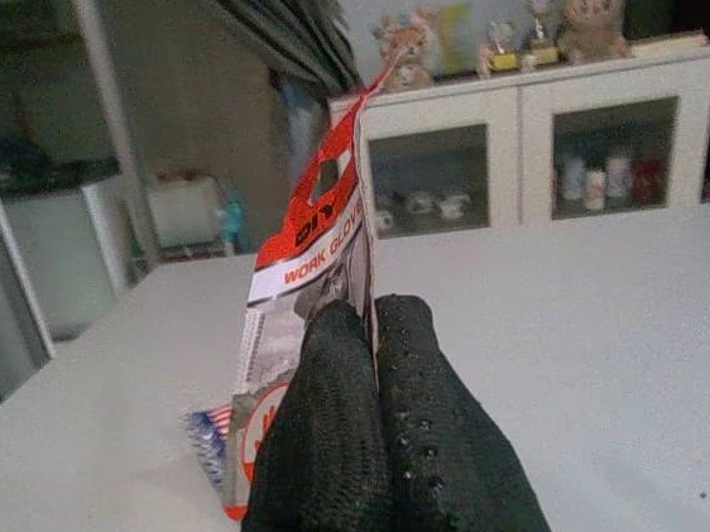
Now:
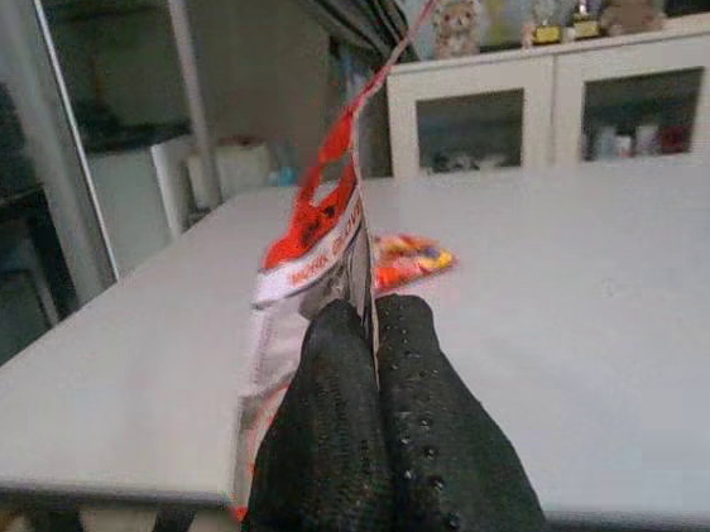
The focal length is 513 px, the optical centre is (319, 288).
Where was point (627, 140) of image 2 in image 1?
[599, 176]
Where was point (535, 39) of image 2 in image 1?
[492, 68]
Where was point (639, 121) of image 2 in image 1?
[610, 154]
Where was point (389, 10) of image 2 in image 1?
[333, 39]
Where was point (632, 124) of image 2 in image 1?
[603, 158]
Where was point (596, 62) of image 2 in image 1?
[565, 93]
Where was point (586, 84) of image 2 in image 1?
[554, 116]
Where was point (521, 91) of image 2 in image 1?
[483, 126]
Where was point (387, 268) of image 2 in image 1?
hidden
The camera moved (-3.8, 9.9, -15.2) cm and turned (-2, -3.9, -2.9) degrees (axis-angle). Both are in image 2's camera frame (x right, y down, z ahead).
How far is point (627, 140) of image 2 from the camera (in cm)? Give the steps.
Same point in image 1: (599, 176)
Lens distortion: small
Corrected for the turn = (599, 176) rotated by (2, 3.9, 2.9) degrees = (655, 168)
Disparity in x = 655 - 627 = 28 px
Pixels from centre = 655 - 319 = 336 px
Depth = (focal length × move right - pixels from centre × move ahead) / disparity = (513 × (-3.8) - 336 × (-15.2)) / 28 = (-1949.4 - (-5107.2)) / 28 = 3157.8 / 28 = 112.8 cm
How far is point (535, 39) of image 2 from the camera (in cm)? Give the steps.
Same point in image 1: (492, 68)
Lens distortion: small
Corrected for the turn = (492, 68) rotated by (2, 3.9, 2.9) degrees = (547, 51)
Disparity in x = 547 - 535 = 12 px
Pixels from centre = 547 - 319 = 228 px
Depth = (focal length × move right - pixels from centre × move ahead) / disparity = (513 × (-3.8) - 228 × (-15.2)) / 12 = (-1949.4 - (-3465.6)) / 12 = 1516.2 / 12 = 126.4 cm
